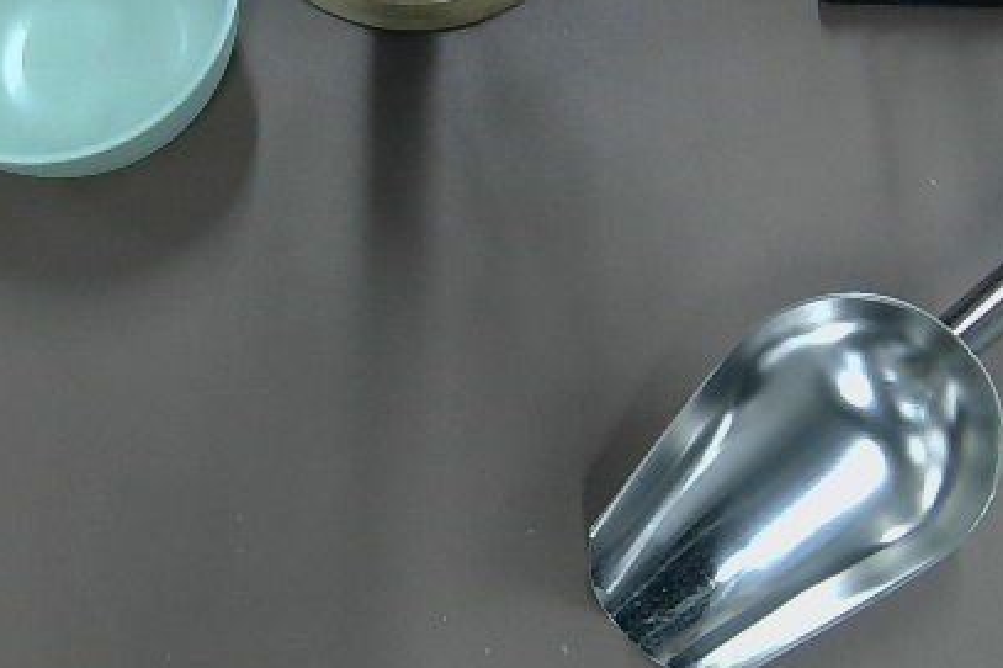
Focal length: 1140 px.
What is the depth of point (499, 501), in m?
0.417
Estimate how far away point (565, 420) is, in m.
0.423
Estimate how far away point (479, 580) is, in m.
0.412
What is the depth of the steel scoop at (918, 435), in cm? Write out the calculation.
Physical size ≈ 9.1 cm
Endpoints: (835, 294), (974, 529)
Size in the image = √((974 − 835)² + (529 − 294)²) = 273 px
Distance = focal length × physical size / size in the image = 1140 × 9.1 / 273 = 38.0 cm
